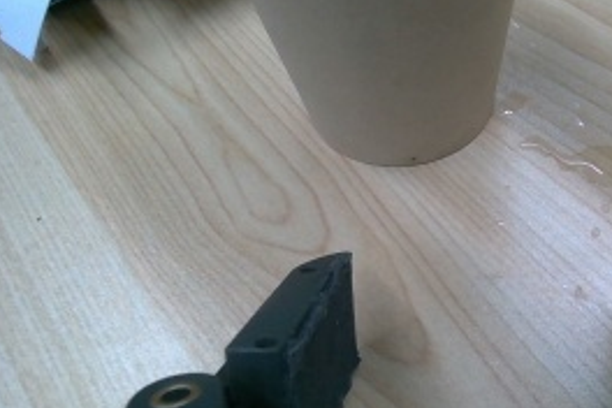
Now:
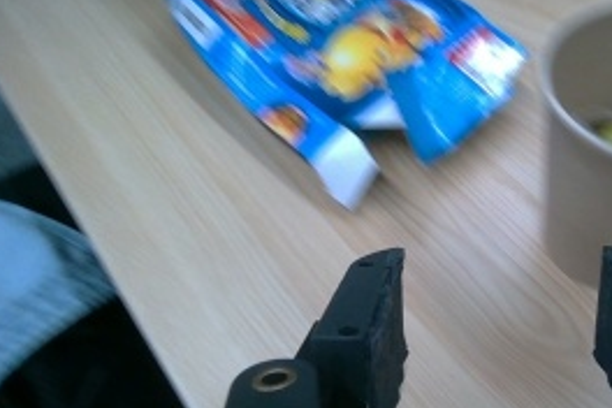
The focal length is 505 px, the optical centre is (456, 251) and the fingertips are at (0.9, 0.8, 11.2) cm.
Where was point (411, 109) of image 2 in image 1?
out of view
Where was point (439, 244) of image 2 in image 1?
[155, 105]
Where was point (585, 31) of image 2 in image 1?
out of view
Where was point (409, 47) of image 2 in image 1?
out of view
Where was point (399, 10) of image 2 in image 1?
out of view
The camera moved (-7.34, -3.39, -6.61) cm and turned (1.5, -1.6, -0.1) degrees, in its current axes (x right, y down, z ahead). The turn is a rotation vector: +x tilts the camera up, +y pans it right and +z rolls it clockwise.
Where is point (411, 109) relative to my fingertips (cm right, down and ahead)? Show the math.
In image 1: out of view, so can't triangulate
Estimated depth ≈ 22.0 cm
Right of the camera = (x − centre x) × depth ÷ focal length = (411 − 456) × 22.0 ÷ 505 = -2.0 cm
Down from the camera = (y − centre y) × depth ÷ focal length = (109 − 251) × 22.0 ÷ 505 = -6.2 cm
From the fingertips = (right, down, depth) − fingertips = (-2.0, -6.2, 22.0) − (0.9, 0.8, 11.2) = (-2.9, -7.0, 10.8) cm
Between the fingers? no
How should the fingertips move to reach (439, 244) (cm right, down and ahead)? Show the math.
In image 1: (155, 105)
Lens distortion: small
Corrected for the turn = (155, 105) rotated by (-1.5, 1.6, 0.1) degrees = (176, 121)
Disparity in x = 176 − 439 = -263 px
Pixels from centre = 176 − 456 = -280 px
Depth = (focal length × move right − pixels from centre × move ahead) ÷ disparity = (505 × (-7.34) − (-280) × (-6.61)) ÷ (-263) = (-3706.7 − 1850.8) ÷ (-263) = -5557.5 ÷ (-263) = 21.1 cm
Right of the camera = (x − centre x) × depth ÷ focal length = (439 − 456) × 21.1 ÷ 505 = -0.7 cm
Down from the camera = (y − centre y) × depth ÷ focal length = (244 − 251) × 21.1 ÷ 505 = -0.3 cm
From the fingertips = (right, down, depth) − fingertips = (-0.7, -0.3, 21.1) − (0.9, 0.8, 11.2) = (-1.6, -1.1, 9.9) cm
Between the fingers? no
